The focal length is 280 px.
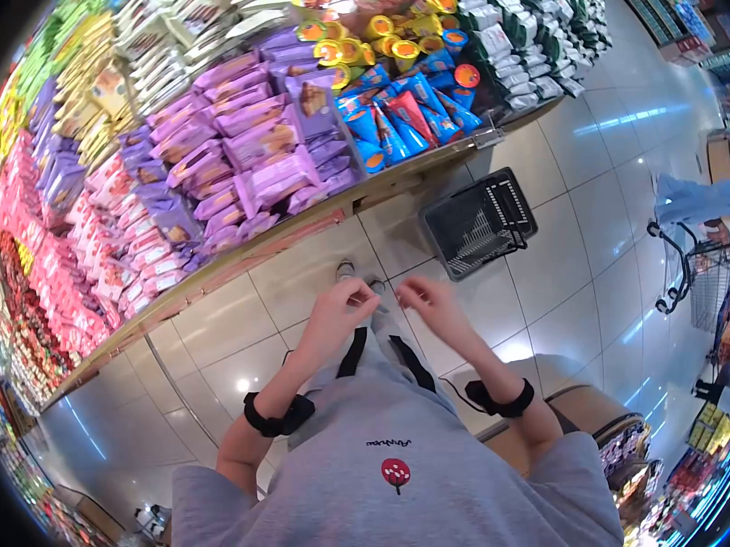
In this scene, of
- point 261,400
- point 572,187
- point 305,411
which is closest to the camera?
point 261,400

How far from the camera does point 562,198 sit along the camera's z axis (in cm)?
138.8

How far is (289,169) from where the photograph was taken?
1.302ft

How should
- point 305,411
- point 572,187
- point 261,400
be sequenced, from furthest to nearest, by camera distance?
1. point 572,187
2. point 305,411
3. point 261,400

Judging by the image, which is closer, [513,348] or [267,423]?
[267,423]

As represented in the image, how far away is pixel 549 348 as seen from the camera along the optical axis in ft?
4.903

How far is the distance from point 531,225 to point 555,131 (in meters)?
0.877

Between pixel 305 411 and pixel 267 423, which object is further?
pixel 305 411

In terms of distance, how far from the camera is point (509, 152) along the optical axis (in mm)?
1348

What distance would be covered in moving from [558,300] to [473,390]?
1484 millimetres

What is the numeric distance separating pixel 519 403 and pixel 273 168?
0.486 m

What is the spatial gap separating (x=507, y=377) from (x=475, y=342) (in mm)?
67

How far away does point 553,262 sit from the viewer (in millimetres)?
1396

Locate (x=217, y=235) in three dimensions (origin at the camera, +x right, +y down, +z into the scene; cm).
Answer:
(-25.0, -6.3, 42.4)

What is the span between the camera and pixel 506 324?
1.472m

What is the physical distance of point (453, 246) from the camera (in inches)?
54.65

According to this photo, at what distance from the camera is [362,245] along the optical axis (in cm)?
133.5

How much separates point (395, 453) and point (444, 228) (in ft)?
4.238

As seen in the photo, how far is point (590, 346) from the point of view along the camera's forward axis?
153.9cm

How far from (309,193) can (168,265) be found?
12.60 inches

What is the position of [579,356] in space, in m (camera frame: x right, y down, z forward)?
(1.550, 0.609, 1.536)

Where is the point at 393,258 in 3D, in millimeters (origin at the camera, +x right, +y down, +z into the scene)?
(136, -73, 1331)
